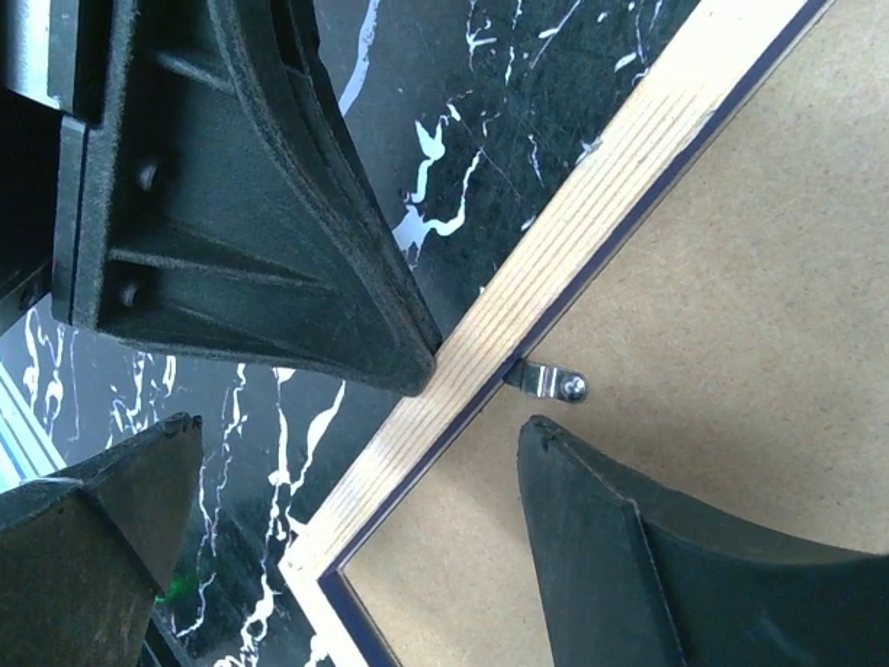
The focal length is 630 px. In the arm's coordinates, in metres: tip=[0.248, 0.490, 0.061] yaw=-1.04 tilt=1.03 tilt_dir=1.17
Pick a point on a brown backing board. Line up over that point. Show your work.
Brown backing board: pixel (782, 333)
Where the gripper would land: (447, 408)
Error right in the image ≈ 0.080 m
Error up in the image ≈ 0.025 m
Image right, in the arm's axes = (cos(yaw), sin(yaw)) = (cos(-1.04), sin(-1.04)) = (0.506, -0.862)
Image up, in the arm's axes = (-sin(yaw), cos(yaw)) = (0.862, 0.506)
Move = error right × image right + error up × image up = 0.080 × (0.506, -0.862) + 0.025 × (0.862, 0.506) = (0.062, -0.056) m
New position = tip + move = (0.248, 0.490) + (0.062, -0.056) = (0.310, 0.434) m
Distance to move = √(0.062² + (-0.056)²) = 0.084 m
Lined up already (within 0.02 m)? 0.084 ≥ 0.02, so no
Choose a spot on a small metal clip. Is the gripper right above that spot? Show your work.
Small metal clip: pixel (546, 381)
Where the gripper would land: (447, 408)
Error right in the image ≈ 0.032 m
Error up in the image ≈ 0.011 m
Image right, in the arm's axes = (cos(yaw), sin(yaw)) = (cos(-1.04), sin(-1.04)) = (0.506, -0.862)
Image up, in the arm's axes = (-sin(yaw), cos(yaw)) = (0.862, 0.506)
Move = error right × image right + error up × image up = 0.032 × (0.506, -0.862) + 0.011 × (0.862, 0.506) = (0.026, -0.022) m
New position = tip + move = (0.248, 0.490) + (0.026, -0.022) = (0.274, 0.468) m
Distance to move = √(0.026² + (-0.022)²) = 0.034 m
Lined up (within 0.02 m)? 0.034 ≥ 0.02, so no
